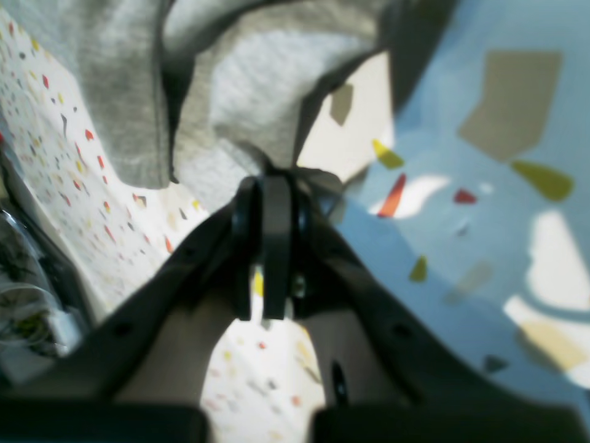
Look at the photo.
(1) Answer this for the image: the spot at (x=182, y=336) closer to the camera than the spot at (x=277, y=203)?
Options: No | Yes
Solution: Yes
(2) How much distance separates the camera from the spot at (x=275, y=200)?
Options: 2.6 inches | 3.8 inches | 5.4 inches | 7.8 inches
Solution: 3.8 inches
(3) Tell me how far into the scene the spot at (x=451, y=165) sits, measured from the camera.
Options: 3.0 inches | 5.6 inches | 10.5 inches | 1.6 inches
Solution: 3.0 inches
